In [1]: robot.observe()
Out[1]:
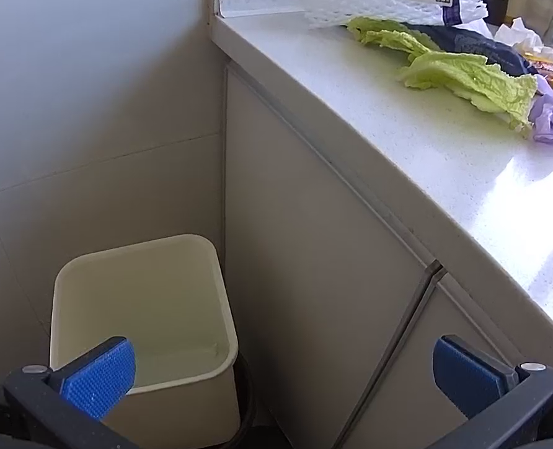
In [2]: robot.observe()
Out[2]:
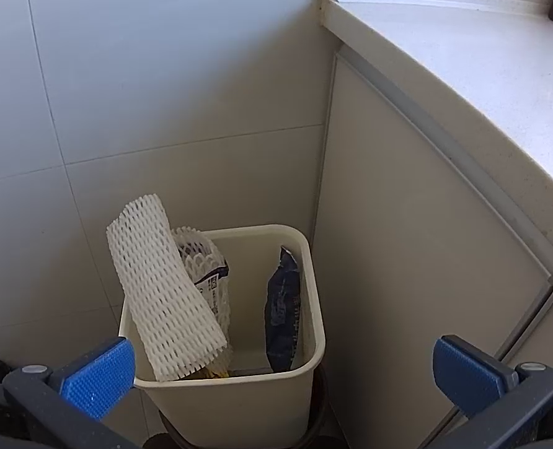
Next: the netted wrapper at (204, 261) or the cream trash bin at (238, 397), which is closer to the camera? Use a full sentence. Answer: Out of the netted wrapper at (204, 261) and the cream trash bin at (238, 397), closest to the camera is the cream trash bin.
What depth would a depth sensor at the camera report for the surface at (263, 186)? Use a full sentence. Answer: From where the picture was taken, the surface at (263, 186) is about 56.0 centimeters away.
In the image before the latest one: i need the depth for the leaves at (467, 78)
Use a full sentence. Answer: The leaves at (467, 78) is at a depth of 35.1 centimeters.
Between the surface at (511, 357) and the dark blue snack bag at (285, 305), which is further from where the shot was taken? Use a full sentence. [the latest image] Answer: Between the surface at (511, 357) and the dark blue snack bag at (285, 305), the one that lies farther from the camera is the dark blue snack bag at (285, 305).
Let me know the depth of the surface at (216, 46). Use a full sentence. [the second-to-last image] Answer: The depth of the surface at (216, 46) is 53.1 centimeters.
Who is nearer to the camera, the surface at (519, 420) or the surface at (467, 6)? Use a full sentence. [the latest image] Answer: Between the surface at (467, 6) and the surface at (519, 420), the nearer to the camera turns out to be the surface at (519, 420).
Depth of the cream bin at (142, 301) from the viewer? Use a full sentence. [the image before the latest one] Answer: The z-distance from the camera to the cream bin at (142, 301) is 62.4 centimeters.
